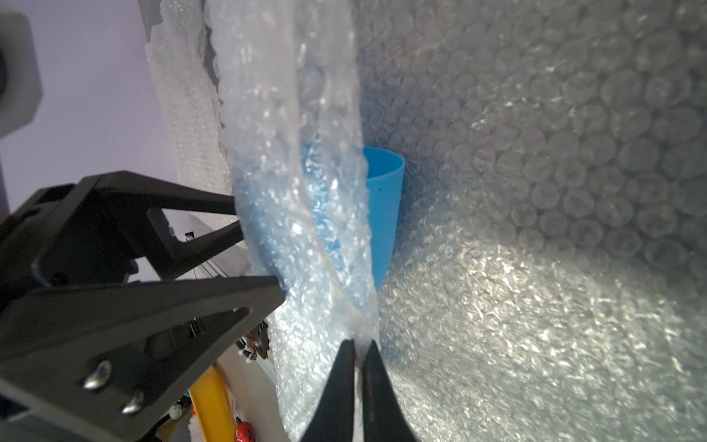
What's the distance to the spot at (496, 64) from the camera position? 10.6 centimetres
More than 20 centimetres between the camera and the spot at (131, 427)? no
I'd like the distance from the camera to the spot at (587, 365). 11.0 centimetres
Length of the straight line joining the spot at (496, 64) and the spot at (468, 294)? 10.8 centimetres
